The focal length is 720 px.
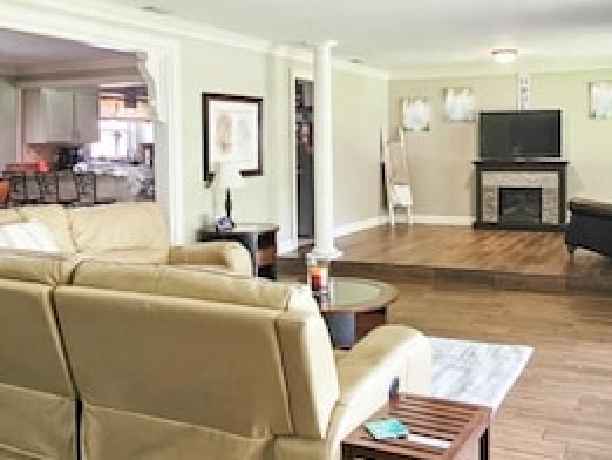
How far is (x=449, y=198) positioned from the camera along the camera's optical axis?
33.8ft

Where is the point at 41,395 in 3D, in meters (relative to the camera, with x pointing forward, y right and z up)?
(2.78, -1.00, -0.61)

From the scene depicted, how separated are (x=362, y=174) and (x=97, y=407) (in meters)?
7.39

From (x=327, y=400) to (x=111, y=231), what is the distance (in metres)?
3.12

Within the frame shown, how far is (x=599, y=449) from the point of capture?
3.13 m

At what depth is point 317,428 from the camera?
2.18m

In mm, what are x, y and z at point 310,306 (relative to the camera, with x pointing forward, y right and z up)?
(2143, 15, -219)

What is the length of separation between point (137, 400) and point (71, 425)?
40 cm

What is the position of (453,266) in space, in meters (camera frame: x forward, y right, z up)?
(6.95, 1.43, -0.33)

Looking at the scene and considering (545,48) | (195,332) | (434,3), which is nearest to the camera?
(195,332)

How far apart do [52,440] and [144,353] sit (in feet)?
2.39

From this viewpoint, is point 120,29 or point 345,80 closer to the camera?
point 120,29

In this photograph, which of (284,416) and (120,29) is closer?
(284,416)

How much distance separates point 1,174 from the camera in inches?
372

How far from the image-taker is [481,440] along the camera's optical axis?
8.13 ft

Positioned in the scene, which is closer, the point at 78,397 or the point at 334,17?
the point at 78,397

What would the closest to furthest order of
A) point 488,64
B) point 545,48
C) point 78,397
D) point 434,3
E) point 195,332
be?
point 195,332 → point 78,397 → point 434,3 → point 545,48 → point 488,64

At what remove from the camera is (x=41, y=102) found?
991cm

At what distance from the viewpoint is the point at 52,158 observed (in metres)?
10.2

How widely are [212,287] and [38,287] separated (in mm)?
693

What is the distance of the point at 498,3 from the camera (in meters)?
5.20

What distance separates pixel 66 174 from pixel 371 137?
13.4 feet

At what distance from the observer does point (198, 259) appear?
15.7 ft
